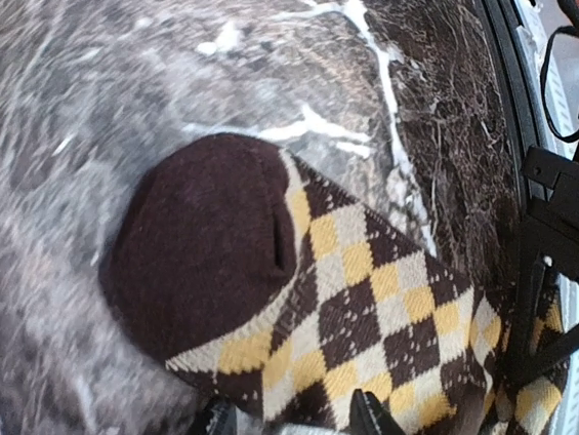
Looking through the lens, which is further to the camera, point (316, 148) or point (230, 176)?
point (316, 148)

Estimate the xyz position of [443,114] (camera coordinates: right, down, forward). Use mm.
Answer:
(74, -50, 154)

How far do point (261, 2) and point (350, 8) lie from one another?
4.5cm

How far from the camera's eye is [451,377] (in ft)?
0.406

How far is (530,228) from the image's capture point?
13.1 centimetres

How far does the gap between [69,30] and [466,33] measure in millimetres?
213

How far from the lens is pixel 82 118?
0.090 meters

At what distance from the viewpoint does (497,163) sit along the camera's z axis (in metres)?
0.169

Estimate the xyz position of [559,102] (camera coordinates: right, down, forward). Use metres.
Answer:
(0.230, -0.099, 0.228)

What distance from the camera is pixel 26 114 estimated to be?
0.269 feet

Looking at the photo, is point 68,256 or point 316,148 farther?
point 316,148

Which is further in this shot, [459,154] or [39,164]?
[459,154]

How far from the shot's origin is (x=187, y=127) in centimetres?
10.3

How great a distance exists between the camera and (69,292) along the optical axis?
82 mm

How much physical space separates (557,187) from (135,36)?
0.515 feet

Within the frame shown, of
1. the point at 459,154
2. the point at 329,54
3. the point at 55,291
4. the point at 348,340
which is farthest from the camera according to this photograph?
the point at 459,154

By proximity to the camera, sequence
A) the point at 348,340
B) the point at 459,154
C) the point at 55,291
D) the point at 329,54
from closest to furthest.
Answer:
the point at 55,291 < the point at 348,340 < the point at 329,54 < the point at 459,154

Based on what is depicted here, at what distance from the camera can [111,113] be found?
94mm

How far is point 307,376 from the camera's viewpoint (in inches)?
4.03

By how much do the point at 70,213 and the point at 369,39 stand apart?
0.137m

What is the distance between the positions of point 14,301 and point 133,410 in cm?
4.6

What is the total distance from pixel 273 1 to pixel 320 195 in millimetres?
83

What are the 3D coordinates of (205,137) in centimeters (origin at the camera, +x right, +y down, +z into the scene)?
(-2.5, -2.4, 10.3)
